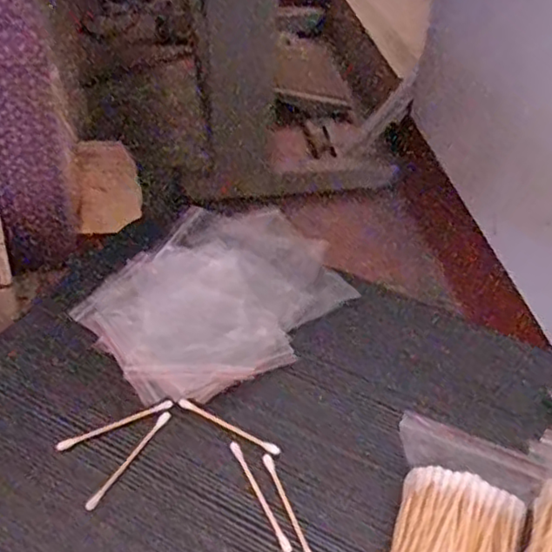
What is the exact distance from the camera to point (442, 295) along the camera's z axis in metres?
1.096

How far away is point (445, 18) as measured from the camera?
1116mm

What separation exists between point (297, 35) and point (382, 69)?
0.341m

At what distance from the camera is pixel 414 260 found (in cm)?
115.5

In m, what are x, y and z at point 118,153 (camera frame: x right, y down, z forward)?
(-0.157, -0.122, 0.646)

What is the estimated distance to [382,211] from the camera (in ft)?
4.107

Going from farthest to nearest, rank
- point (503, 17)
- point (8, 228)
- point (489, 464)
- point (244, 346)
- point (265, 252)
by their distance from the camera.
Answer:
point (503, 17) → point (8, 228) → point (265, 252) → point (244, 346) → point (489, 464)

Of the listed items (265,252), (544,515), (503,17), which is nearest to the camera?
(544,515)

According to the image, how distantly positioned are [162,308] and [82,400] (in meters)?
0.081

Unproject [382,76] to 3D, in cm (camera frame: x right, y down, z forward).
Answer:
(28.2, -52.9, 170.3)

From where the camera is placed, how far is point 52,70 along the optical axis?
0.503 m

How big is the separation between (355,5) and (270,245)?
1.475 m

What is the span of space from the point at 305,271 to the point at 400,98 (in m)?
0.950

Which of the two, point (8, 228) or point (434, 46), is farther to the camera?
point (434, 46)

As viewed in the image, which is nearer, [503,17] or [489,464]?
[489,464]

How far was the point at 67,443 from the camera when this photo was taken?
380mm

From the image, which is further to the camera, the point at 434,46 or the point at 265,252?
the point at 434,46

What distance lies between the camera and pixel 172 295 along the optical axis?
45.0 centimetres

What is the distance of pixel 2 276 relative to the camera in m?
0.574

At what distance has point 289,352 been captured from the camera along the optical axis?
42.9cm

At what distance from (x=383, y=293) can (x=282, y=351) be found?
0.303ft

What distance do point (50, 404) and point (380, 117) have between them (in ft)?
3.655

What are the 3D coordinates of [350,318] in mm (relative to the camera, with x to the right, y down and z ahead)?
(52, 30, 453)
